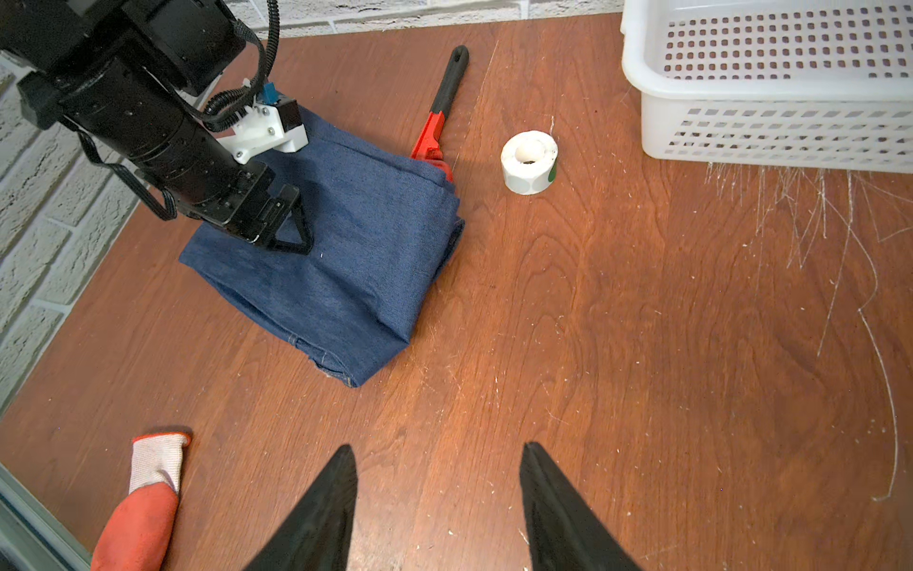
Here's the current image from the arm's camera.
what sideways move puts the gripper in line with the basket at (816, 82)? (Unit: mm)

218 mm right

I'd like to know the vertical offset, gripper frame, from my fingers' line to the basket. (Unit: mm)

99 mm up

In this image, how far are the gripper's fingertips from the denim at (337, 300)? (Unit: mm)

about 233 mm

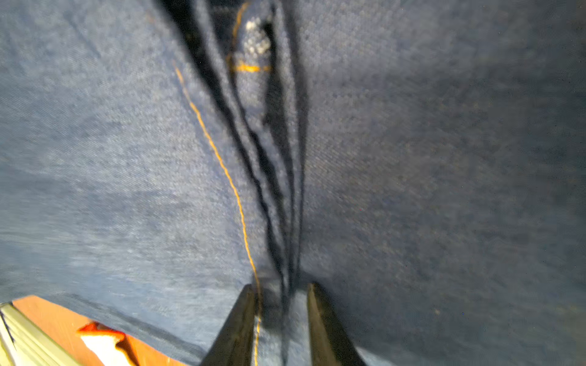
what sideways move puts the gripper in line with the denim at (391, 121)? (Unit: mm)

34 mm right

I'd like to know the vertical offset, gripper frame, from my fingers' line to the denim at (391, 121). (Unit: mm)

74 mm up

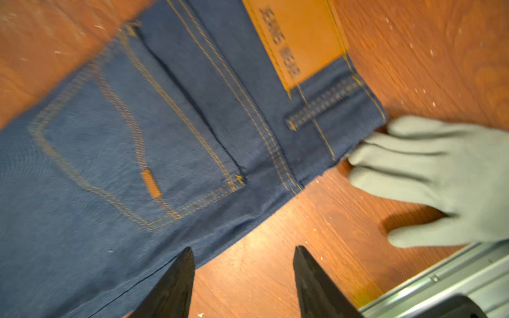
what sideways move puts the gripper in line with the denim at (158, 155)? (Unit: mm)

87 mm left

I'd like to know the vertical offset, gripper frame, from my fingers' line to the grey glove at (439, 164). (Unit: mm)

10 mm up

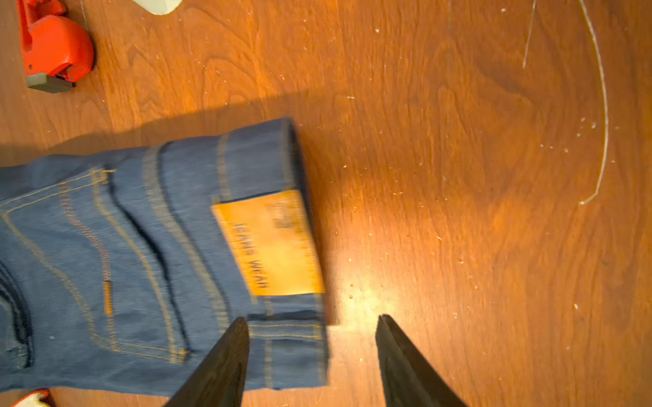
what sideways move puts the gripper in line with the back pocket at (91, 259)? (Unit: mm)

194 mm left

